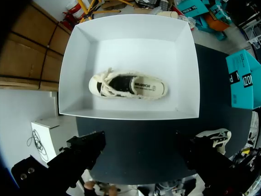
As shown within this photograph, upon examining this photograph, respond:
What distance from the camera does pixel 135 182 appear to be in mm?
340

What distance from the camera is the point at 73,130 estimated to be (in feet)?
3.061

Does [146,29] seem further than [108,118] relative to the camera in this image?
Yes

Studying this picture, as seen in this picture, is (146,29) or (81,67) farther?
(81,67)

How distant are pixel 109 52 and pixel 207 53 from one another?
1.488ft

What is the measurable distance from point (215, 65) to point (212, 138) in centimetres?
34.8

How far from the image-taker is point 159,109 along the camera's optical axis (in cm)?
33.4

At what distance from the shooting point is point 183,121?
0.327 metres

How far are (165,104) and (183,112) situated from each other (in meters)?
0.076

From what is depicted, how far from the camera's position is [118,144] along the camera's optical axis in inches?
13.66

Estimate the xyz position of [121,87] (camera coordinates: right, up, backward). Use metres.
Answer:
(-0.025, 0.029, -0.272)

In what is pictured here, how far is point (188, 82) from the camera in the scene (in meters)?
0.242

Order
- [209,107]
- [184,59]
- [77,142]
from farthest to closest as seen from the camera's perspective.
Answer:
[209,107] → [184,59] → [77,142]

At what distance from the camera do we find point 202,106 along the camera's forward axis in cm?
31.9

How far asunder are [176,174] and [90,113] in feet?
1.566

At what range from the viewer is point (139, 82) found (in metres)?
0.316

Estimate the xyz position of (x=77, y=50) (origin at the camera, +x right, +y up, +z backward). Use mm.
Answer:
(-195, 167, -276)
